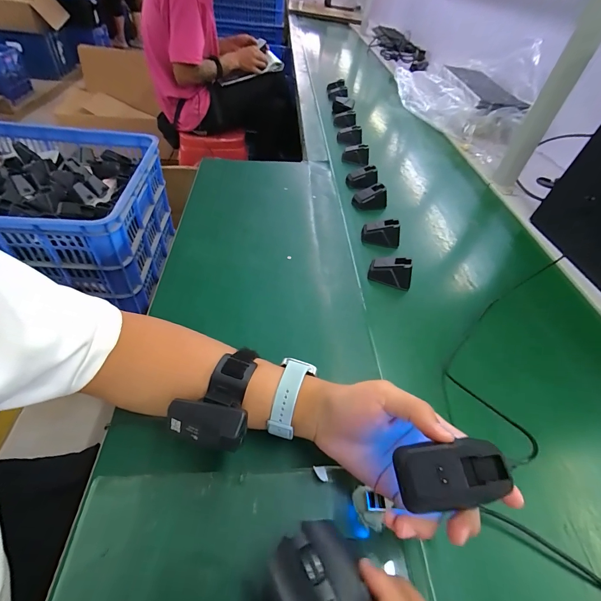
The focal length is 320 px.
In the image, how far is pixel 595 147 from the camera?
0.608 m

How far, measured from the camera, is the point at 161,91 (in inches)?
49.39

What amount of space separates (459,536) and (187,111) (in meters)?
1.567

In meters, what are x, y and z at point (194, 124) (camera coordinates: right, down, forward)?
(-0.446, -0.741, 1.355)

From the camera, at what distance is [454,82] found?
1.075 m

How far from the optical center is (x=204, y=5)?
1.061 m

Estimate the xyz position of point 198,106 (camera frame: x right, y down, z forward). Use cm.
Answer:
(-41.3, -78.6, 130.5)

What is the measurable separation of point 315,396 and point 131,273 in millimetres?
593

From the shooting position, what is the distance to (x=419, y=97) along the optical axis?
1149mm

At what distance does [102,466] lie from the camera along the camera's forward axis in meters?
0.300

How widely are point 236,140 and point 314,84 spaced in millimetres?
395

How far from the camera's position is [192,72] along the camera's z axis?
1.207 m

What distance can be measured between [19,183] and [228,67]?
949mm

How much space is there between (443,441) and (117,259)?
674 millimetres

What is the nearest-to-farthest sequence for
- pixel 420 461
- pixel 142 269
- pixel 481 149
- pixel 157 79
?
pixel 420 461, pixel 142 269, pixel 481 149, pixel 157 79

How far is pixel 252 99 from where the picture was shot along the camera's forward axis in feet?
4.865

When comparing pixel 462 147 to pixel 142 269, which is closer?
pixel 142 269

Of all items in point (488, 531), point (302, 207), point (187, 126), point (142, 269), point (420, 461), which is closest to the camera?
point (420, 461)

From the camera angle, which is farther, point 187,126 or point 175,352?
point 187,126

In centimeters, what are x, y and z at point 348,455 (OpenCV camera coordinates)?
(4.2, 13.6, 28.3)

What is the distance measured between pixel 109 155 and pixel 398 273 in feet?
2.656

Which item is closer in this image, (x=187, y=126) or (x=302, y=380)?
(x=302, y=380)

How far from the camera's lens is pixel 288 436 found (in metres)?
0.303
